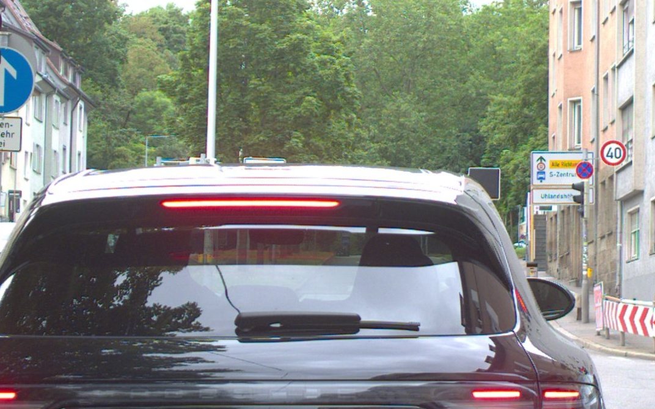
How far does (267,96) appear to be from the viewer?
61.3m

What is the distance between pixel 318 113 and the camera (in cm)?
6083

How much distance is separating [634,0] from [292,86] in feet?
34.2

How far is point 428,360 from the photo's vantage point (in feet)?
16.1

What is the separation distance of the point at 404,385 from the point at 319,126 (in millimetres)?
56284

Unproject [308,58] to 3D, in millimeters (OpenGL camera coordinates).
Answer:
(-536, 4237, -61260)

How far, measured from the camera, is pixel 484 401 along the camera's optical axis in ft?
16.7

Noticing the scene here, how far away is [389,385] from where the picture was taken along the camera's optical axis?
16.3 feet

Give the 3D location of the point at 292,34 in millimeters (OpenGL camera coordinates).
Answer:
(-1014, 4944, -61354)

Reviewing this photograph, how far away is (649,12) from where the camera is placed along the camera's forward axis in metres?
54.0

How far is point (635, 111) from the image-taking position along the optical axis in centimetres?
5385

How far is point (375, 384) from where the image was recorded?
4885mm

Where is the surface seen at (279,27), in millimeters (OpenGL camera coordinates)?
(-1397, 5117, -61043)

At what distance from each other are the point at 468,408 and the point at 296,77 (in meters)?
59.7

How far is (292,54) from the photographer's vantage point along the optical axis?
201 ft
